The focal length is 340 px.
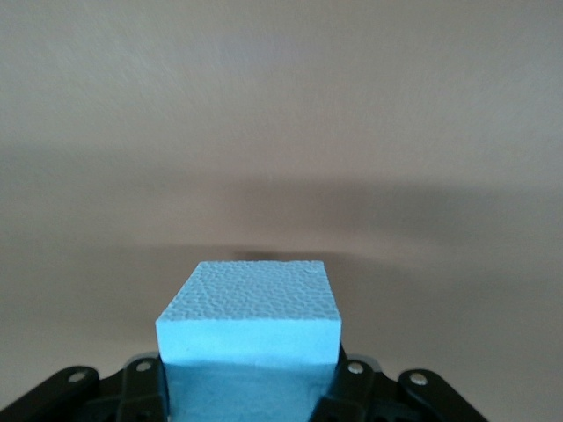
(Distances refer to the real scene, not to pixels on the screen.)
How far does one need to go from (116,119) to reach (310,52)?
11.6 cm

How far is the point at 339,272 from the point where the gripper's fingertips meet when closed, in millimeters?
71

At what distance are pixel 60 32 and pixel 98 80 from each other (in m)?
0.031

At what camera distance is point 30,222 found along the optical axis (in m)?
0.208

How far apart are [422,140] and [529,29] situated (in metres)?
0.078

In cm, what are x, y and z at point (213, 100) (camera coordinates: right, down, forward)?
(-4.0, -6.3, 19.1)

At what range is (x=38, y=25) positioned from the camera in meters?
0.183

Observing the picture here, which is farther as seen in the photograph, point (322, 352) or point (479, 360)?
point (479, 360)

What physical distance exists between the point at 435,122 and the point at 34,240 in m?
0.252

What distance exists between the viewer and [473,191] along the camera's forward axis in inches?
7.93

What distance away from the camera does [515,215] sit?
8.05 inches

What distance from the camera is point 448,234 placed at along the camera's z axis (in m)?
0.207

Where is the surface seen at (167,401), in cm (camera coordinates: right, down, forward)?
(-3.9, 6.3, 11.3)

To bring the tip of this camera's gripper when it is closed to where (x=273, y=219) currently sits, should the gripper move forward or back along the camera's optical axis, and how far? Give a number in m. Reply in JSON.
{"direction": "forward", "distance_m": 0.042}

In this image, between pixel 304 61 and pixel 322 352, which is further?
pixel 304 61

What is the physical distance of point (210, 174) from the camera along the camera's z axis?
0.201m

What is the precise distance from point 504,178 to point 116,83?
0.231 m

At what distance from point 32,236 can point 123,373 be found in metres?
0.146

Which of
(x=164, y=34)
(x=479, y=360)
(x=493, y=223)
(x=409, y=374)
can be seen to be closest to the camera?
(x=409, y=374)

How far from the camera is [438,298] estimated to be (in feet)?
0.711

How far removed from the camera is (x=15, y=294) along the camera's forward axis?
21.9 centimetres

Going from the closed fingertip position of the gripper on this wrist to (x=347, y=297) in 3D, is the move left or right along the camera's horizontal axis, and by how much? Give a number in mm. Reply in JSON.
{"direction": "right", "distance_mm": 52}

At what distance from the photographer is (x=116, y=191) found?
20.3 cm

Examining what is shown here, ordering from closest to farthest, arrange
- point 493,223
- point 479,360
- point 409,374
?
1. point 409,374
2. point 493,223
3. point 479,360

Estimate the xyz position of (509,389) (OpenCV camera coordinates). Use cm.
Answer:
(15.5, 12.1, 23.1)

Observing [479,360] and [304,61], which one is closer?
[304,61]

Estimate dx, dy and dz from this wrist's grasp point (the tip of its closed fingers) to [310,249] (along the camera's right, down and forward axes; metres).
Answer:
(0.028, -0.037, 0.046)
